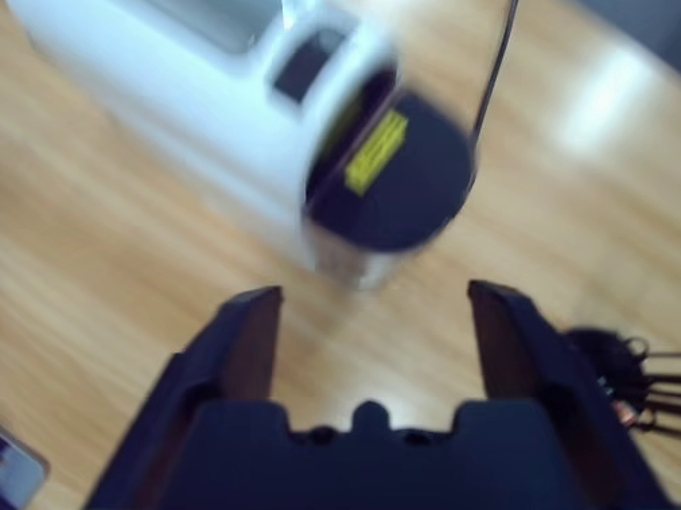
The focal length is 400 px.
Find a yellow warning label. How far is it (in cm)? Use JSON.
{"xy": [386, 140], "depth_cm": 22.6}
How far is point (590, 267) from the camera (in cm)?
40.5
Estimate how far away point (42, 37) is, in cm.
21.0
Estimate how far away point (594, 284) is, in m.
0.403
